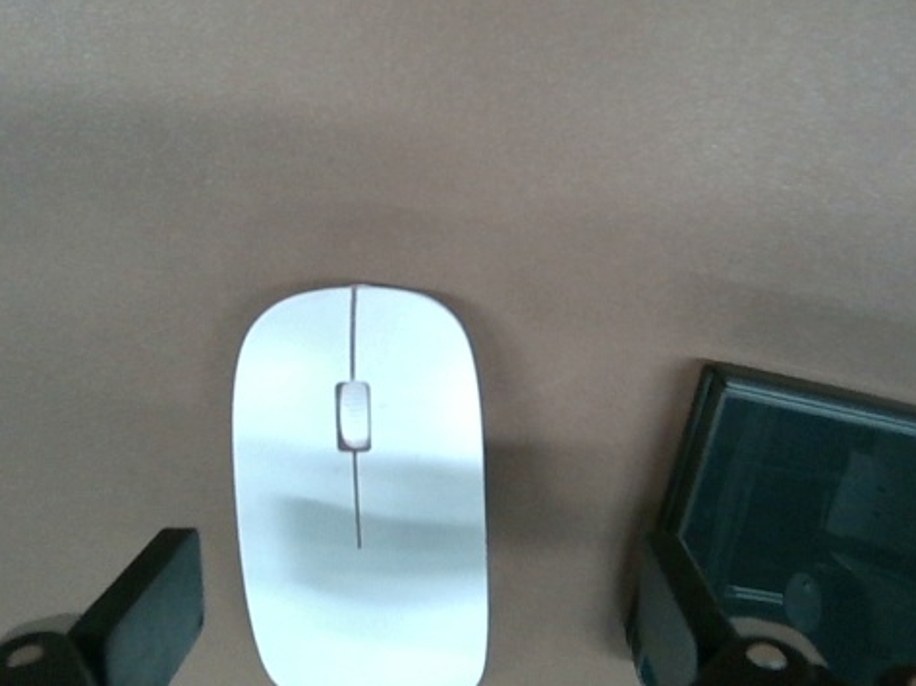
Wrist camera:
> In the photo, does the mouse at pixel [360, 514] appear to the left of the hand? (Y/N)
Y
